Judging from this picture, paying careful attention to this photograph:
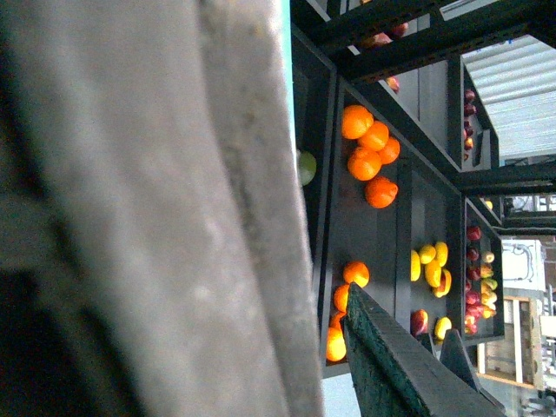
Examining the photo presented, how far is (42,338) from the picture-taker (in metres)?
0.103

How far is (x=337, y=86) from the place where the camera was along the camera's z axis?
2.742ft

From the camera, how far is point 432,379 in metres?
0.064

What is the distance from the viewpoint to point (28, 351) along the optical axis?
0.338ft

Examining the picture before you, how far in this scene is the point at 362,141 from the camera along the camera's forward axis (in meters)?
0.958

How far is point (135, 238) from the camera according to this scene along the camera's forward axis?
0.098 metres

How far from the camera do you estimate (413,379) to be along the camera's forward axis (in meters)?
0.064

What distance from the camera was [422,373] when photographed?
66 mm

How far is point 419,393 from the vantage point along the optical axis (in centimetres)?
6.1
